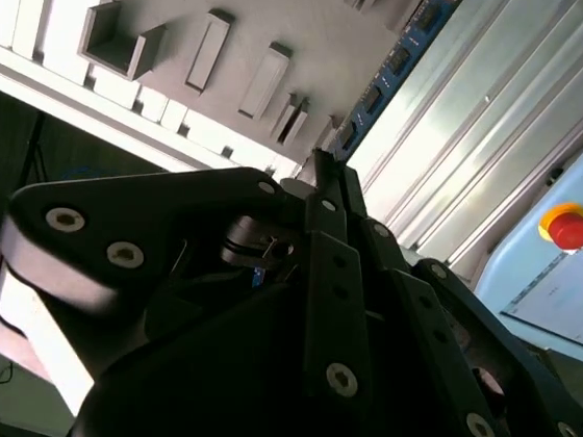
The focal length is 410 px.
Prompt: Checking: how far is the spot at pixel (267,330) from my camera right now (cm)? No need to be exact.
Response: The spot at pixel (267,330) sits about 8 centimeters away.

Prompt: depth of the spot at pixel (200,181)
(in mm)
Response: Looks like 104 millimeters.

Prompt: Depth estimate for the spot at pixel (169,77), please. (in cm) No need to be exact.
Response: Maybe 31 centimeters.

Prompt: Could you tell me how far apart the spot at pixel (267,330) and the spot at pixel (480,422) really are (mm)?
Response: 40 millimeters or so.

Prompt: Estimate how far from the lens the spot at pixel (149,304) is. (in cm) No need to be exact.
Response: The camera is 8 centimeters from the spot at pixel (149,304).

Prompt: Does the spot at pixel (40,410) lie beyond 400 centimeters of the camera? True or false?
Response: False.

